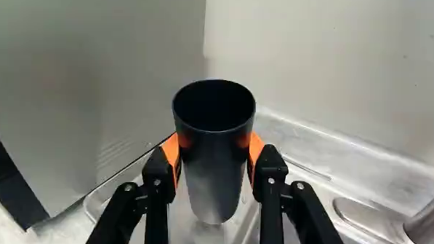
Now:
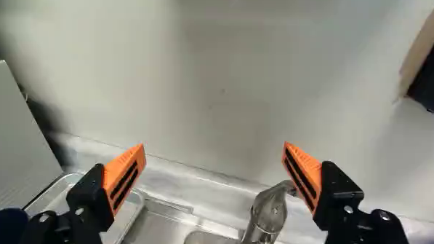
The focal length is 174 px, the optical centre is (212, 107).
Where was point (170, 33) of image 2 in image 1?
out of view
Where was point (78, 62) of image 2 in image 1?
[255, 7]
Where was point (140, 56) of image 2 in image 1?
out of view
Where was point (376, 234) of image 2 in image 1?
on the gripper
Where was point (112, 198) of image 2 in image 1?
on the gripper
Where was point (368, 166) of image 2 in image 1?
out of view
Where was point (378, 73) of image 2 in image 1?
out of view
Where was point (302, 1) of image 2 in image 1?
out of view
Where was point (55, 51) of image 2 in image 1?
out of view
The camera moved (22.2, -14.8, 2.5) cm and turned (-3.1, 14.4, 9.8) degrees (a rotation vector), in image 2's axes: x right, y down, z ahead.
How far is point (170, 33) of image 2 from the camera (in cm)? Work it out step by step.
Same point in image 1: out of view, so can't triangulate
Estimated depth ≈ 26.6 cm
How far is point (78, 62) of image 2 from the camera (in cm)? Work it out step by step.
Same point in image 1: (255, 7)
Lens distortion: small
With the camera's turn undone = (255, 7) rotated by (3.1, -14.4, -9.8) degrees = (193, -6)
Disparity in x = 193 − 78 = 115 px
Pixels from centre = 193 − 212 = -19 px
Depth = (focal length × move right − pixels from centre × move ahead) ÷ disparity = (174 × 22.2 − (-19) × 2.5) ÷ 115 = (3862.8 − (-47.5)) ÷ 115 = 3910.3 ÷ 115 = 34.0 cm
